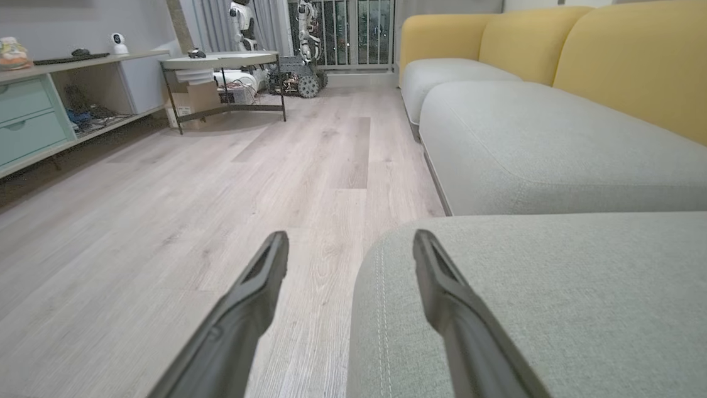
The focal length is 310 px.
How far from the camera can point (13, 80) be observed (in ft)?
3.969

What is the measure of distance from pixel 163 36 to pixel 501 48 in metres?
2.650

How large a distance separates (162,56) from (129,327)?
1987 millimetres

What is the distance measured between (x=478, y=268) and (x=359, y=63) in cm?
369.8

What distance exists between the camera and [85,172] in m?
1.596

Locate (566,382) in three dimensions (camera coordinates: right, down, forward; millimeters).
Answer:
(169, 146, 252)

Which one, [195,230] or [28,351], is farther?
[195,230]

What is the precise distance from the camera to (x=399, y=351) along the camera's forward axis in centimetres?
29.8

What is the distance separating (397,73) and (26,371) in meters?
3.560

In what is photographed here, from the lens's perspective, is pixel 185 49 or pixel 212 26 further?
pixel 212 26

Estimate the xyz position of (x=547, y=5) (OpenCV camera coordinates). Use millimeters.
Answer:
(1306, -1305, 2068)

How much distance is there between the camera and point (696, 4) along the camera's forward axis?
828mm

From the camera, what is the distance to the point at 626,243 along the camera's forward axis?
1.306 ft

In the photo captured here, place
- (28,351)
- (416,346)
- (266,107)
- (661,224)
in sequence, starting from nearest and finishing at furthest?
(416,346) < (661,224) < (28,351) < (266,107)

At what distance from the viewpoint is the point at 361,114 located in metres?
2.374

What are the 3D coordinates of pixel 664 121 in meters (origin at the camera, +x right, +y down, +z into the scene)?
(0.889, -0.221, 0.880)

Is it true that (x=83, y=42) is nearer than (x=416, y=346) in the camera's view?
No

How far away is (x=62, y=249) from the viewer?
1020 millimetres

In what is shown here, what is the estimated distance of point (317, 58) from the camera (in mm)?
3143

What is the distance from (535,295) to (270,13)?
147.02 inches

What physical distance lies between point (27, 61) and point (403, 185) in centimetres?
195.5

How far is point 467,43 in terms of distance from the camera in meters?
2.463

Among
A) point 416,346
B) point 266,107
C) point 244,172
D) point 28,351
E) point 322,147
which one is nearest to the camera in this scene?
point 416,346
